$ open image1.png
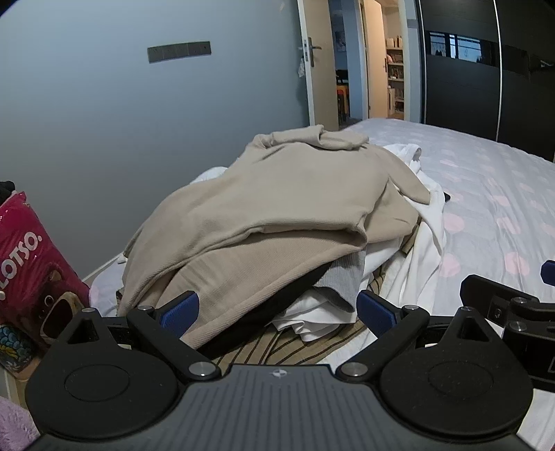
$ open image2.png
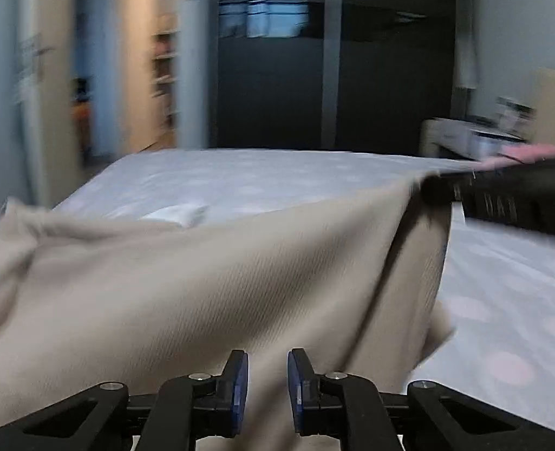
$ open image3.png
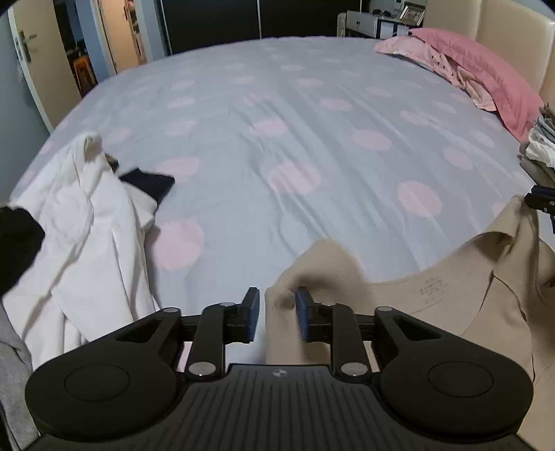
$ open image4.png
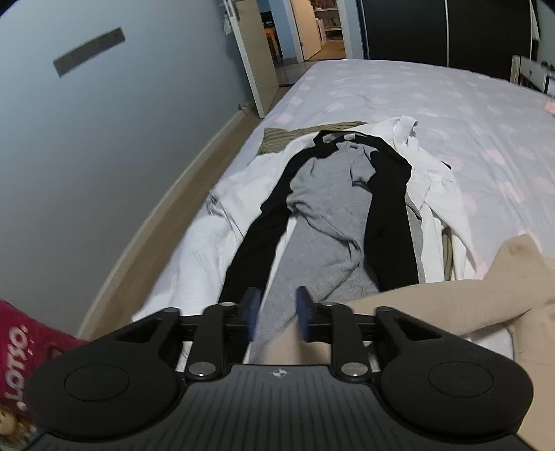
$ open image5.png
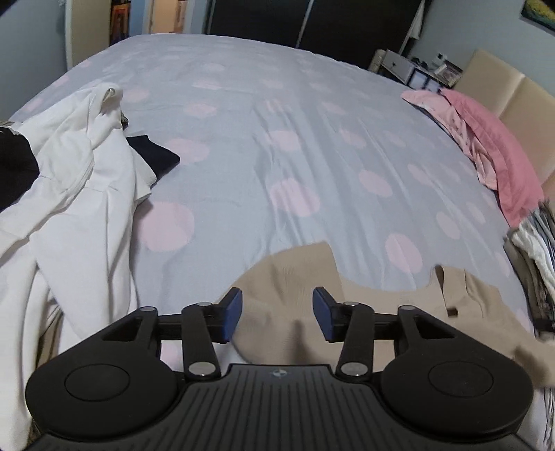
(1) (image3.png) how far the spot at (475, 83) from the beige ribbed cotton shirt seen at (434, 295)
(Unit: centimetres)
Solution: The distance is about 86.4 cm.
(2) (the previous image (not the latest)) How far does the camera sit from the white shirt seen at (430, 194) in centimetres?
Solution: About 37.2 cm from the camera.
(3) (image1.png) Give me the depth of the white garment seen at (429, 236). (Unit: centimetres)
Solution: That's 36.1 cm.
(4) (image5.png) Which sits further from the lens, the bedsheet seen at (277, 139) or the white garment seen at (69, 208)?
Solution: I think the bedsheet.
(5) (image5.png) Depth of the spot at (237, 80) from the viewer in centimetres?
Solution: Roughly 59.5 cm.
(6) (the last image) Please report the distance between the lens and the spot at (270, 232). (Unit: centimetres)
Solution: It's 30.7 cm away.
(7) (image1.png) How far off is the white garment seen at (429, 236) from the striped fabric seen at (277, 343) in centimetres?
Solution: I get 29.0 cm.
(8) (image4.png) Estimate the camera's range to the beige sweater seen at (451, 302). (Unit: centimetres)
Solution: Looks like 21.1 cm.
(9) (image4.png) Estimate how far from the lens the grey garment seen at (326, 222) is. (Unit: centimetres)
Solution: Estimated at 27.3 cm.
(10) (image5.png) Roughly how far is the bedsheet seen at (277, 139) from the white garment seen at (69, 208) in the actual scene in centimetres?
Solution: Looks like 35.5 cm.
